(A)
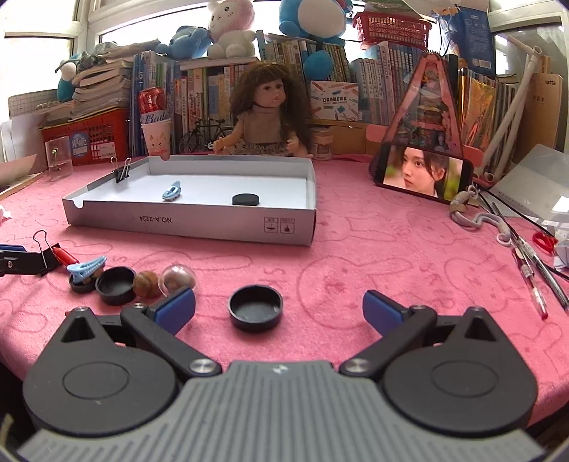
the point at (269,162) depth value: 17 inches.
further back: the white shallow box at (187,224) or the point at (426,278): The white shallow box at (187,224).
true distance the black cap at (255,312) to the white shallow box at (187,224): 5 inches.
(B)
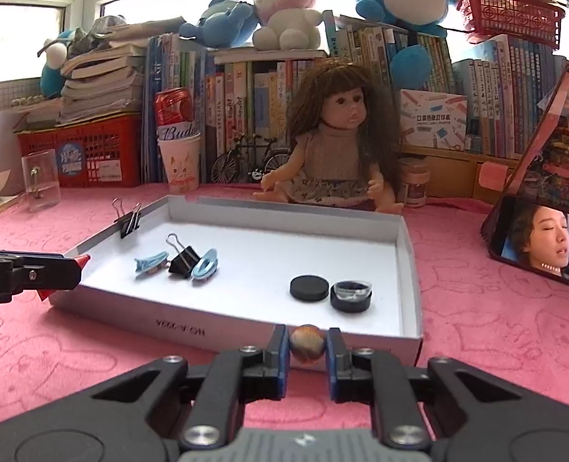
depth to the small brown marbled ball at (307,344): 5 inches.
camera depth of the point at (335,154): 20 inches.
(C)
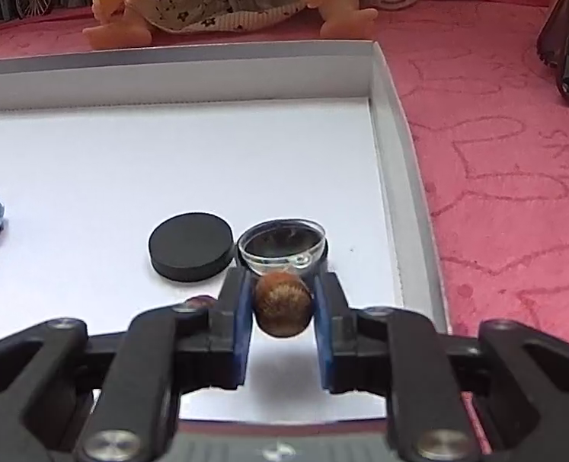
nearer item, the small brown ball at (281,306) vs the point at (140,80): The small brown ball at (281,306).
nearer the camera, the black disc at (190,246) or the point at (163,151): The black disc at (190,246).
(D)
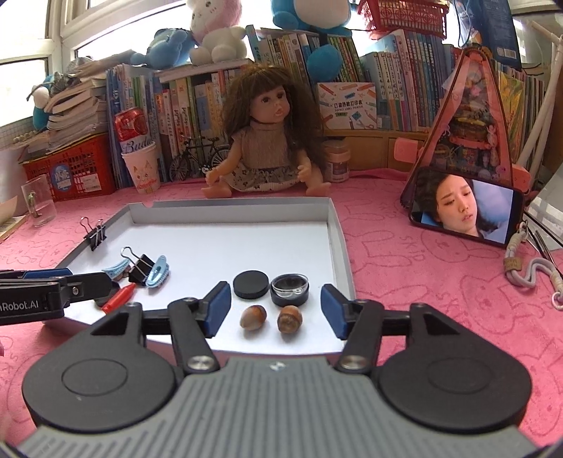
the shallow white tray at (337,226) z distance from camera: 11 inches.
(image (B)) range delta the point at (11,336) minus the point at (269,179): -12 inches.
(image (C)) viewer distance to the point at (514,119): 11 inches.
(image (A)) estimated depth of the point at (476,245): 10 inches.
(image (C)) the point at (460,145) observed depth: 11 inches.
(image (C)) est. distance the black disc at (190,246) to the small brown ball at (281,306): 4 inches.
